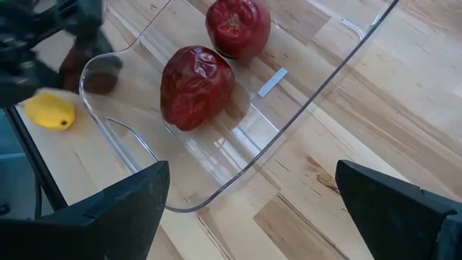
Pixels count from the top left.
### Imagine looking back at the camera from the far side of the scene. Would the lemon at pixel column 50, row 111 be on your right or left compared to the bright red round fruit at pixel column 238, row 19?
right

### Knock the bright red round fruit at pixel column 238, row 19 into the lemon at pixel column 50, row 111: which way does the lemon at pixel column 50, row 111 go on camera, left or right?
left

